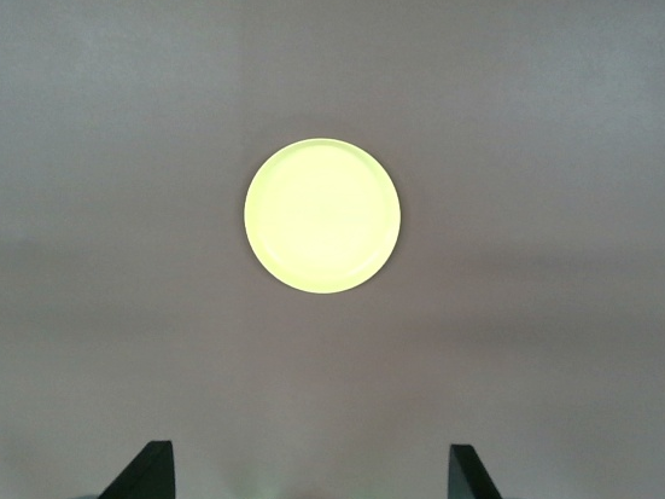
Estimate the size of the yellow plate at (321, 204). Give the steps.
Real size ~ 18.5 cm
Edge pixels: (267, 160), (377, 271)
Apparent size = sqrt((377 - 267)**2 + (271 - 160)**2) = 156 px
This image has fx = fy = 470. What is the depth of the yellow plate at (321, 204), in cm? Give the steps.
Distance from the camera = focal length * real size / apparent size = 470 * 18.5 / 156 = 55.7 cm
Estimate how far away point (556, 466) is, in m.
0.685
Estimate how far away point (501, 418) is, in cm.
65.9
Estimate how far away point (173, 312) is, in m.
0.605
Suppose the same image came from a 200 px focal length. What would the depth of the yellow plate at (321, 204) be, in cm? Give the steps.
Distance from the camera = focal length * real size / apparent size = 200 * 18.5 / 156 = 23.7 cm
